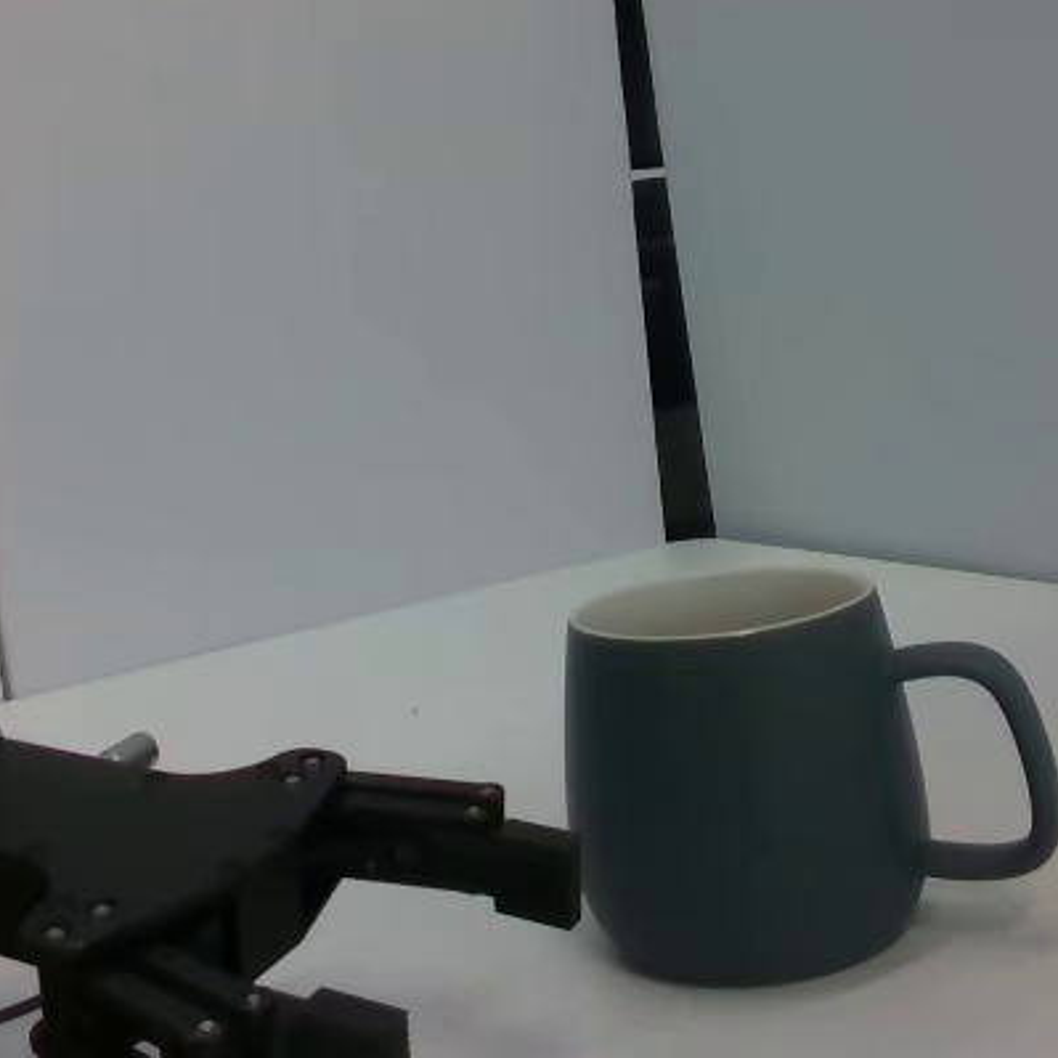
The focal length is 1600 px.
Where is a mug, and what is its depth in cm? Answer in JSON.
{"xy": [749, 807], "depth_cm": 40.2}
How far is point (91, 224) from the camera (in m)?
0.835
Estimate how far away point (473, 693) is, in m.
0.730
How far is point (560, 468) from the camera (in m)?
0.991
